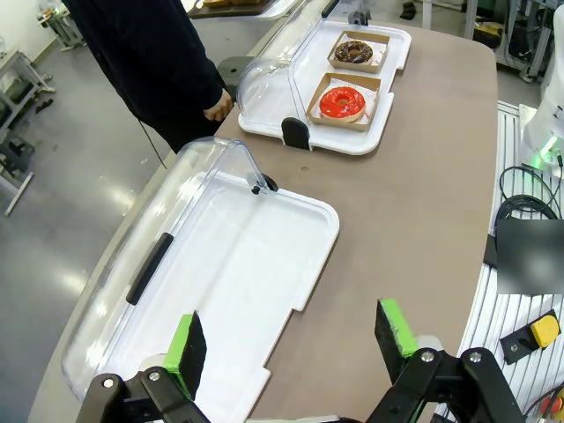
true distance the spot at pixel <34, 233> to the spot at pixel <243, 137>: 94.5 inches.
point-to-point distance the spot at pixel <155, 341>–the spot at pixel <235, 233>: 9.5 inches.
viewer distance to the spot at pixel <243, 137>: 26.5 inches.
